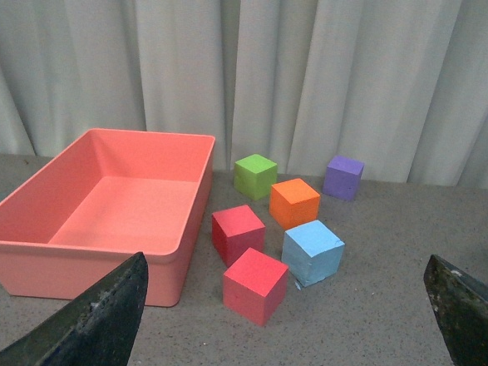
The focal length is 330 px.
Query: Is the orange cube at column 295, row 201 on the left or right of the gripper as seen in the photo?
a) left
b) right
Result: b
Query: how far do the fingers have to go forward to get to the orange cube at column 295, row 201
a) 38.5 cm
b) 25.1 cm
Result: a
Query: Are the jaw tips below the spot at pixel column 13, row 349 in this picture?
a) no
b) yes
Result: a
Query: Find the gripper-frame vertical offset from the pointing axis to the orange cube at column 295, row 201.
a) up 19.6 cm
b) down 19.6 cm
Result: b
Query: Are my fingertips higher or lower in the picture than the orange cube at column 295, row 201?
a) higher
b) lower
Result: b
